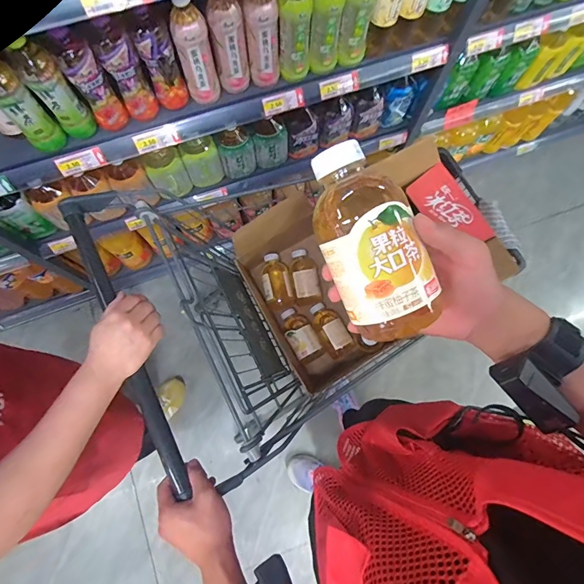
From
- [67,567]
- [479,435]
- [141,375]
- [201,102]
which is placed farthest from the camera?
[67,567]

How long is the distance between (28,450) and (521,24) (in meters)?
1.299

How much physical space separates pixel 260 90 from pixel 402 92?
0.431 m

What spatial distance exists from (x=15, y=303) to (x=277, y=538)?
1252 mm

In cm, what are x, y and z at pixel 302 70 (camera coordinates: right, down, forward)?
(2.2, -47.7, 79.3)

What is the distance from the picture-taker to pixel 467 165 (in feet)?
4.934

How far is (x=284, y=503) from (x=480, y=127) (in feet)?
5.005

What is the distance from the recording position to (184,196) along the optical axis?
3.491 feet

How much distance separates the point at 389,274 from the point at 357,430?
0.387m

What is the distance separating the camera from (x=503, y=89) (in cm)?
114.5

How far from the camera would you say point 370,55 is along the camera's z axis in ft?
2.748

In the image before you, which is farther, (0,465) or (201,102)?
(201,102)

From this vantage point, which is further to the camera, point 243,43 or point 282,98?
point 282,98

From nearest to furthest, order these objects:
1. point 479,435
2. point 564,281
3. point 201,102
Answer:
point 479,435
point 201,102
point 564,281

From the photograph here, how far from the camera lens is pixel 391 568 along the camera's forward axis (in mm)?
315

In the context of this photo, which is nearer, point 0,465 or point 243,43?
point 0,465

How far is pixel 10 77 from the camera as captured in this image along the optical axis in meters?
0.630

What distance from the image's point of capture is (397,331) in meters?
0.285

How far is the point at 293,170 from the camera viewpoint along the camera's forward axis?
119.7 cm

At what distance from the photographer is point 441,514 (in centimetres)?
32.2

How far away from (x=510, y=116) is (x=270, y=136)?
3.119ft

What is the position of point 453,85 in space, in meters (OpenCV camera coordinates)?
(0.467, -0.597, 1.063)

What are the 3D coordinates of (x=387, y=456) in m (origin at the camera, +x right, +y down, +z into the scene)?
(0.125, 0.215, 0.482)
